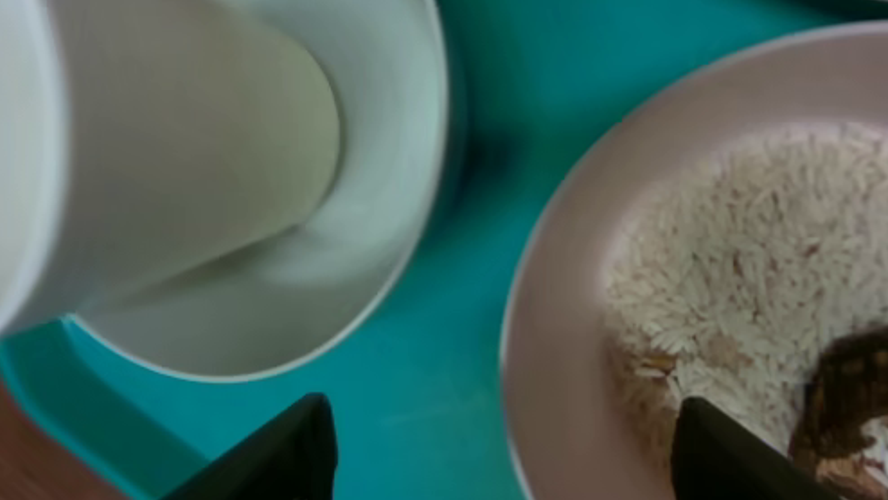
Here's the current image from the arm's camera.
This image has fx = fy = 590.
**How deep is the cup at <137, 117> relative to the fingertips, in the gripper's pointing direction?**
1.7 centimetres

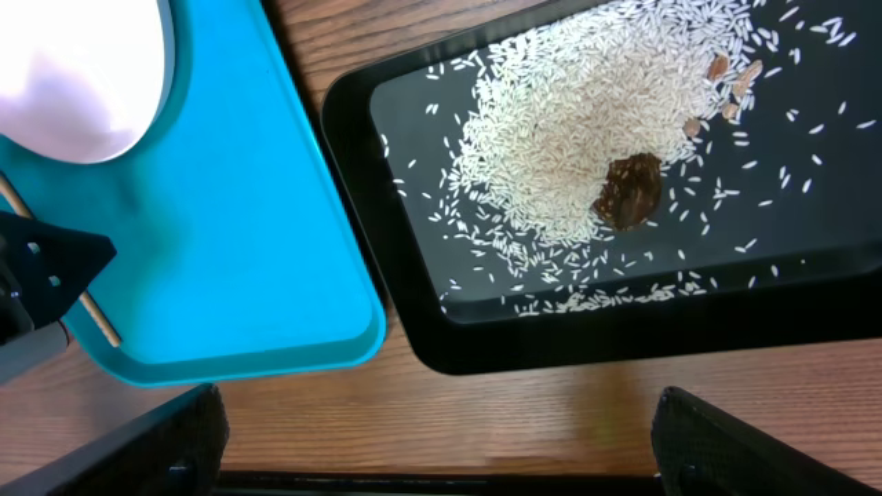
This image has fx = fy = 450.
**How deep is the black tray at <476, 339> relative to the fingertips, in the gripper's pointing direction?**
17.6 centimetres

